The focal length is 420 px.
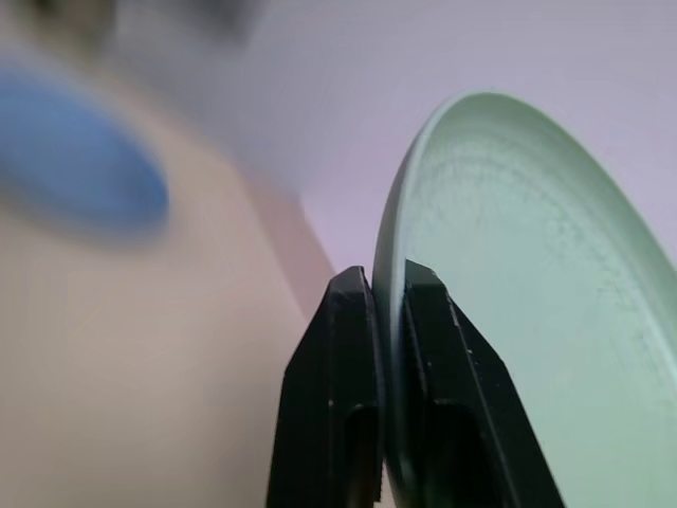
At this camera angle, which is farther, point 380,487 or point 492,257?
point 492,257

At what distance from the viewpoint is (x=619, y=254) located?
20.1 centimetres

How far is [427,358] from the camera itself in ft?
0.209

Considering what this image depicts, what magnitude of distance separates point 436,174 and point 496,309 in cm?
5.5

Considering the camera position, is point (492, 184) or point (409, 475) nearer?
point (409, 475)

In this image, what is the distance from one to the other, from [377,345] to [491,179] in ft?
0.371

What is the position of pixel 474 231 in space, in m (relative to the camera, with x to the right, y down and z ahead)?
(0.050, -0.008, 0.149)

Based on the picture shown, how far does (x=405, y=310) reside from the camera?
0.072 m

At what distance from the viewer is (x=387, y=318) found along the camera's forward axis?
0.238 feet

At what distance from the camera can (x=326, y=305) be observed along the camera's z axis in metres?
0.075

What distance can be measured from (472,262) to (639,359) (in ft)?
0.372

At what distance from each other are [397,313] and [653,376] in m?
0.188

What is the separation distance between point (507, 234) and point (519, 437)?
4.62 inches

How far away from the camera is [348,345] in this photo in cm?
6.5

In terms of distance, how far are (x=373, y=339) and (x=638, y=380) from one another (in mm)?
184

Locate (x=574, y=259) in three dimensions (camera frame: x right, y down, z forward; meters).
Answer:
(0.110, 0.003, 0.189)

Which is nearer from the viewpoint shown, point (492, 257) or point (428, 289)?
point (428, 289)

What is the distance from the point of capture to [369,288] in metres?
0.084

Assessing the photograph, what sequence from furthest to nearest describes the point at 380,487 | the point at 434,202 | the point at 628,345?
the point at 628,345, the point at 434,202, the point at 380,487

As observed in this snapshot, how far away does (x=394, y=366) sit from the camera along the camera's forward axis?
69 mm

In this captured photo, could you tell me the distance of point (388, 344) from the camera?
0.071 meters

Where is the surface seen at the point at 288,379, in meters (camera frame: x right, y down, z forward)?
(-0.007, 0.019, 0.063)

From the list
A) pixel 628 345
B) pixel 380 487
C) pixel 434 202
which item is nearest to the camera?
pixel 380 487
